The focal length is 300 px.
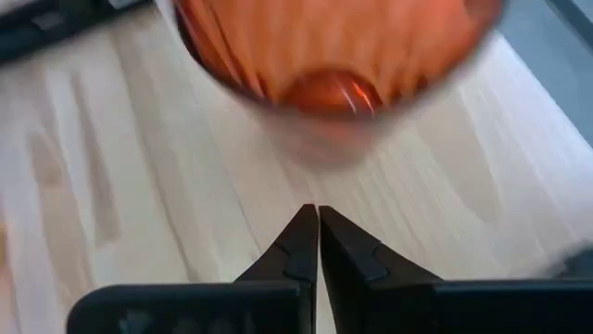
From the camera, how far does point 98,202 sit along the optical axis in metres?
0.349

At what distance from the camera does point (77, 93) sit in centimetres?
38.8

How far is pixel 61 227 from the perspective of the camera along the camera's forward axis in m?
0.345

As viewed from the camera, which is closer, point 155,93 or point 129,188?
point 129,188

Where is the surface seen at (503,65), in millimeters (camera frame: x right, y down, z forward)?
(131, -63, 187)

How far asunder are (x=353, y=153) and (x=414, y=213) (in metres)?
0.049

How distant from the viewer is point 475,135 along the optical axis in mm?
178

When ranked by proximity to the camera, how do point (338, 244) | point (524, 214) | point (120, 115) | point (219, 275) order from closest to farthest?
point (338, 244) < point (524, 214) < point (219, 275) < point (120, 115)

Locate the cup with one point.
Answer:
[334,56]

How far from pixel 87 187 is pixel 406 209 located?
0.360 m

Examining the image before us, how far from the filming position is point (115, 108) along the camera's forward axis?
0.378 metres

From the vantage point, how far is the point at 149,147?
0.361 metres

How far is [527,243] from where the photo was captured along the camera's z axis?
0.161 meters

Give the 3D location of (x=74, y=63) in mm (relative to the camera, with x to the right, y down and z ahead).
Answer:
(-296, -137, 400)

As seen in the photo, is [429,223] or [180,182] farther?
[180,182]

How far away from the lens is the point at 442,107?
0.184 m

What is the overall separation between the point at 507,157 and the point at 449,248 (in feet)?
0.208

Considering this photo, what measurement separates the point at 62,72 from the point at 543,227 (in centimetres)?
52.8
